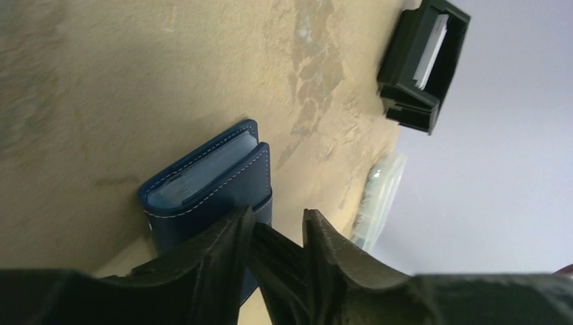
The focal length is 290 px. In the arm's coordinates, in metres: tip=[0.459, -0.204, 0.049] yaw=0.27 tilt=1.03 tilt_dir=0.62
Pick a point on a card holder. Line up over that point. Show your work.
Card holder: pixel (217, 179)
Spot straight below the gripper: (247, 200)
Gap right in the picture ~ -0.015 m
Gap up in the picture ~ 0.021 m
Picture right, in the arm's axes = (cos(yaw), sin(yaw)) = (cos(0.27), sin(0.27)) = (0.964, 0.267)
Picture up, in the arm's axes = (-sin(yaw), cos(yaw)) = (-0.267, 0.964)
Move = gap right * picture right + gap up * picture up = -0.015 * (0.964, 0.267) + 0.021 * (-0.267, 0.964) = (-0.020, 0.016) m
New position = tip + move = (0.459, -0.204) + (-0.020, 0.016) = (0.439, -0.188) m
Length of the move = sqrt((-0.020)**2 + 0.016**2) = 0.026 m
Lined up before the move (within 0.02 m)? 0.026 >= 0.02, so no
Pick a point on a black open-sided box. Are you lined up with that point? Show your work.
Black open-sided box: pixel (394, 88)
Spot straight below the gripper: (247, 200)
Gap right in the picture ~ 0.278 m
Gap up in the picture ~ -0.006 m, after correcting for the viewing angle (in raw pixels, the point is above the landing spot)
Picture right, in the arm's axes = (cos(yaw), sin(yaw)) = (cos(0.27), sin(0.27)) = (0.964, 0.267)
Picture up, in the arm's axes = (-sin(yaw), cos(yaw)) = (-0.267, 0.964)
Move = gap right * picture right + gap up * picture up = 0.278 * (0.964, 0.267) + (-0.006) * (-0.267, 0.964) = (0.270, 0.068) m
New position = tip + move = (0.459, -0.204) + (0.270, 0.068) = (0.729, -0.136) m
Length of the move = sqrt(0.270**2 + 0.068**2) = 0.278 m
Lined up (within 0.02 m)? 0.278 >= 0.02, so no
